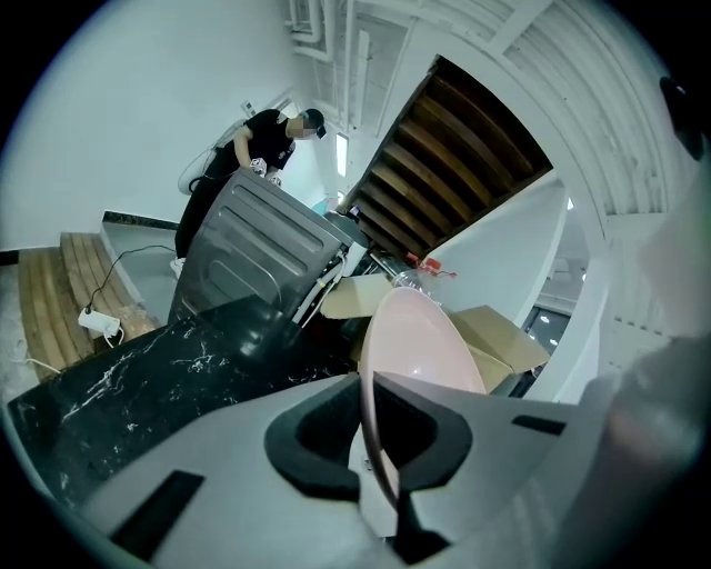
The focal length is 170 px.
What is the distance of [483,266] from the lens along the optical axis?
1.257 meters

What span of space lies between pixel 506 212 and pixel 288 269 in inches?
79.99

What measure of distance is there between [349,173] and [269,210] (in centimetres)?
324.9

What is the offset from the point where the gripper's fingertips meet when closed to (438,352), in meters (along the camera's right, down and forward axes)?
(0.093, 0.030, 0.082)

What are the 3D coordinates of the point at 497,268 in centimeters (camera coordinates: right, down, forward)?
(109.3, -14.5, 110.1)

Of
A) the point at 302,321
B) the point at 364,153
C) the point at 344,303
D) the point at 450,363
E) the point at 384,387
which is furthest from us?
the point at 364,153

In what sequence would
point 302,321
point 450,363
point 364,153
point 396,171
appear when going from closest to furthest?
point 450,363, point 302,321, point 396,171, point 364,153

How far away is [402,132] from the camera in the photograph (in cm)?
123.0

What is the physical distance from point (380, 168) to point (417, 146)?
0.479 meters

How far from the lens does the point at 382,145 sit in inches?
53.59

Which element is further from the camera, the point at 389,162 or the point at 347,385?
the point at 389,162

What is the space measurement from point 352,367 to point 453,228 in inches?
78.54

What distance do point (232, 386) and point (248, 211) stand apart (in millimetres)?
550

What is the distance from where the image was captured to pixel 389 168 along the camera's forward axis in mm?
1645

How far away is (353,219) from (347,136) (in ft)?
5.913

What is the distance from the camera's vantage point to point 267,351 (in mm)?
275

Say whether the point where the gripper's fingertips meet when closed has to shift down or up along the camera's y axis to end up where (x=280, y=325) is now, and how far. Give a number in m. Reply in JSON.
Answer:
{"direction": "down", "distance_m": 0.041}

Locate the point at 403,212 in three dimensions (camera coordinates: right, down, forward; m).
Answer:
(0.566, -0.923, 1.957)

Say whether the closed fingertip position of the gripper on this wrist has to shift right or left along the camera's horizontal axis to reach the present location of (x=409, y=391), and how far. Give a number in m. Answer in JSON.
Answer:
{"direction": "right", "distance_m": 0.018}

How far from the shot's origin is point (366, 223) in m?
2.340

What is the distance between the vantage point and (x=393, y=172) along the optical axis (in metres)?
1.659

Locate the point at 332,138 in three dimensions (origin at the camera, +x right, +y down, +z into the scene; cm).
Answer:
(-43.2, -250.4, 226.9)

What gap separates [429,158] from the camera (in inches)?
52.43

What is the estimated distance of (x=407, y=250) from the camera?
2353 mm

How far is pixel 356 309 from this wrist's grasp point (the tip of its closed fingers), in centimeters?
36.1

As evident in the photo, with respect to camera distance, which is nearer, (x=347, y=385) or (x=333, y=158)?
(x=347, y=385)
